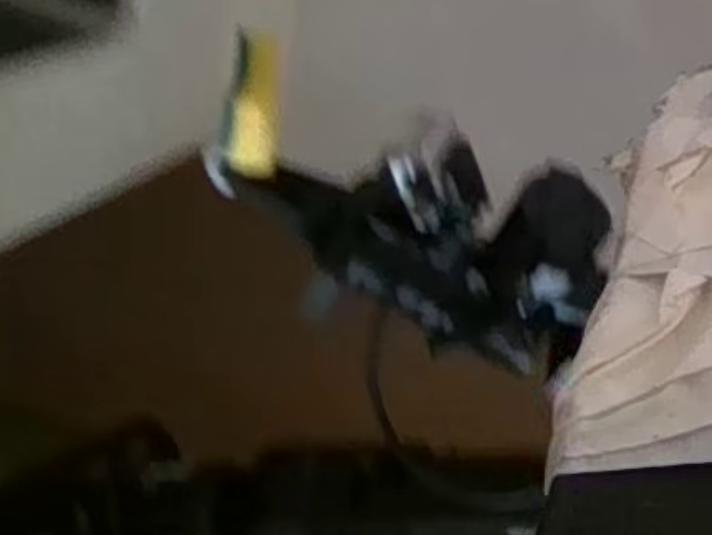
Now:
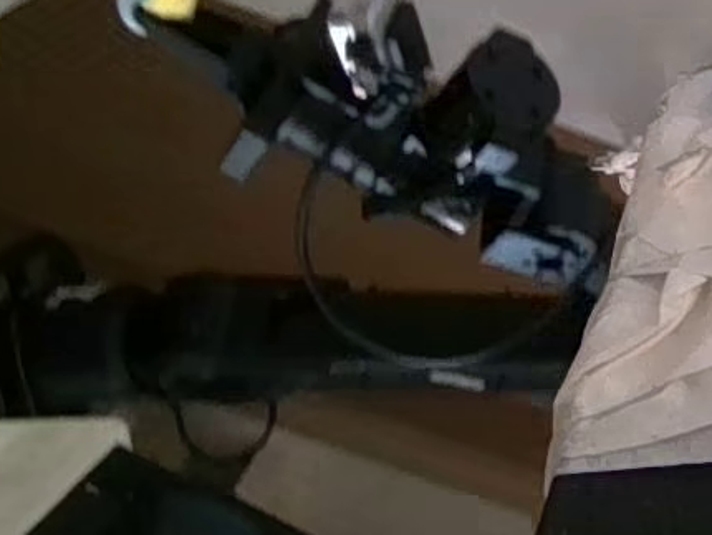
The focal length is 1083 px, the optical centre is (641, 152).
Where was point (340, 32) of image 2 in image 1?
[399, 167]
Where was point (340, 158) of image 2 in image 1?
[405, 295]
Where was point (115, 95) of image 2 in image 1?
[228, 313]
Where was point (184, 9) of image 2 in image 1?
[262, 162]
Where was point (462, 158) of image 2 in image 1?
[520, 286]
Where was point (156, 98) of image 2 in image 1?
[266, 313]
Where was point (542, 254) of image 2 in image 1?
hidden
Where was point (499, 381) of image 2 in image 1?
out of view
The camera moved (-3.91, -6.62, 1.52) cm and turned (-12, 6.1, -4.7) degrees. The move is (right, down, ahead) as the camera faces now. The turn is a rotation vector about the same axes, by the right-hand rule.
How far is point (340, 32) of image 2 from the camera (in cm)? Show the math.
In image 1: (399, 167)
Lens distortion: small
With the camera's turn undone = (399, 167) rotated by (12, -6.1, 4.7) degrees = (277, -92)
Shift in y = -92 - 32 = -124 px
Pixels from centre = -92 - 152 = -244 px
Depth = (focal length * move down - pixels from centre * move ahead) / shift = (1083 * (-6.62) - (-244) * 1.52) / (-124) = (-7169.46 - (-370.88)) / (-124) = -6798.58 / (-124) = 54.8 cm
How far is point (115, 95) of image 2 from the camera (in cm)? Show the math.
In image 1: (228, 313)
Lens distortion: small
With the camera's turn undone = (228, 313) rotated by (12, -6.1, 4.7) degrees = (90, 47)
Shift in y = 47 - 95 = -48 px
Pixels from centre = 47 - 152 = -105 px
Depth = (focal length * move down - pixels from centre * move ahead) / shift = (1083 * (-6.62) - (-105) * 1.52) / (-48) = (-7169.46 - (-159.6)) / (-48) = -7009.86 / (-48) = 146.0 cm
